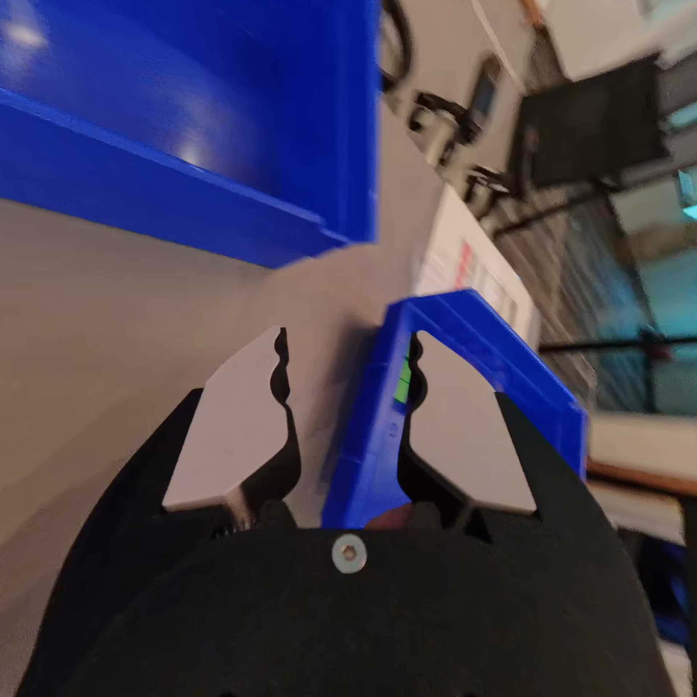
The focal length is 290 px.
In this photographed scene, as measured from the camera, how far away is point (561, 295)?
3.070m

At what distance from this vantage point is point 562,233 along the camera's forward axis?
10.582 ft

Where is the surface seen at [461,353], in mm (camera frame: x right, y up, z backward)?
(120, -5, -310)

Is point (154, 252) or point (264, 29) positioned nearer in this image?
point (154, 252)

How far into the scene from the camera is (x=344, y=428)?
26.4 cm

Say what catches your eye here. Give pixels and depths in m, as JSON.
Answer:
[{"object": "dark monitor", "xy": [584, 124], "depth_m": 0.800}, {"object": "large box", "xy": [188, 113], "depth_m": 0.200}, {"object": "white printed sheet", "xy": [471, 271], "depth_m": 0.423}]

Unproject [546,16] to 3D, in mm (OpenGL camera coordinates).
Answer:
(2083, 3496, -3076)

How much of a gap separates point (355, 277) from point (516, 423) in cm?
22.8

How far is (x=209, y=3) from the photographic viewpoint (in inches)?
8.19

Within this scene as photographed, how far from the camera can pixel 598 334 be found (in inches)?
149.24

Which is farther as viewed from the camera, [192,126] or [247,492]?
[192,126]

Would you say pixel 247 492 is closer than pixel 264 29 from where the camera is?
Yes

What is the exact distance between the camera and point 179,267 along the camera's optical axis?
0.629 ft

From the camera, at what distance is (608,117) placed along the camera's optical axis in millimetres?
772

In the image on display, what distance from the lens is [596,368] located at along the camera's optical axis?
3.657 meters

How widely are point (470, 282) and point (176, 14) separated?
15.19 inches

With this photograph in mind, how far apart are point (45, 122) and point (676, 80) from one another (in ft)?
5.209

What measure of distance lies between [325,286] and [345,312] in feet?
0.100
